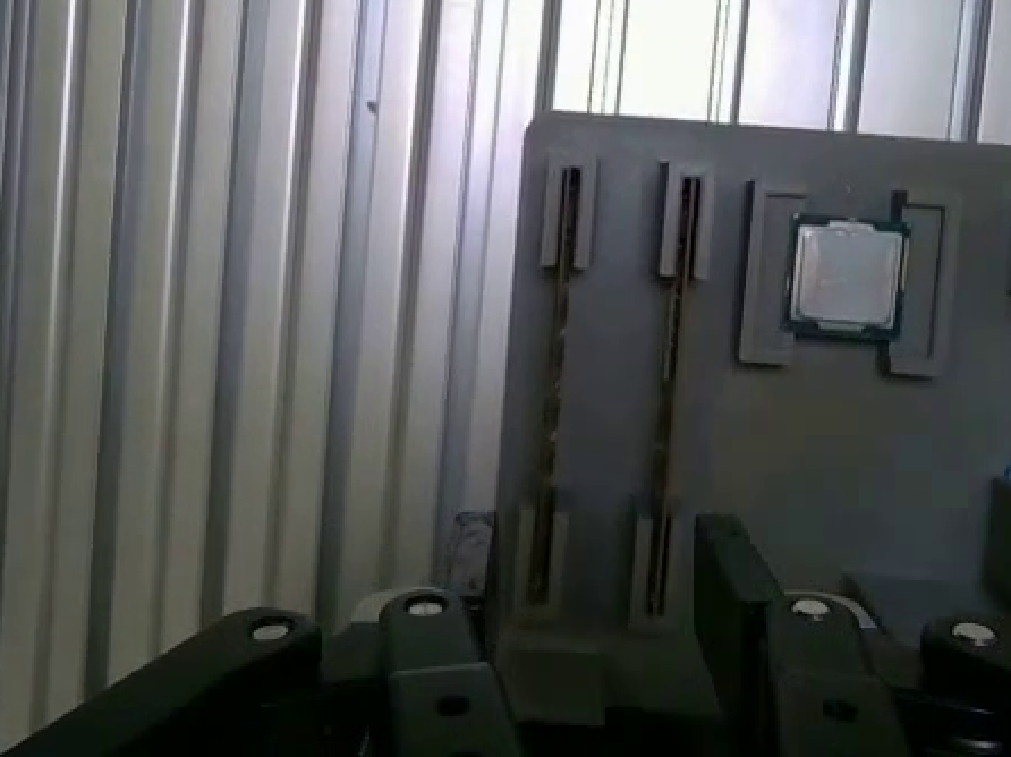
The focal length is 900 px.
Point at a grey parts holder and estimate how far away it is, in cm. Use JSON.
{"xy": [857, 452], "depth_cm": 28.8}
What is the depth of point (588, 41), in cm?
29.3
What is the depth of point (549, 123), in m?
0.289
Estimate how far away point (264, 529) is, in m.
0.305
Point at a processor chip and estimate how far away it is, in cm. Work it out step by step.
Location: (846, 277)
Edge pixels: (841, 337), (850, 220)
Apparent span = sqrt((850 - 841)^2 + (337 - 220)^2) = 117 px
True span: about 3.6 cm
Depth = focal length * true span / apparent span = 900 * 3.6 / 117 = 27.7 cm
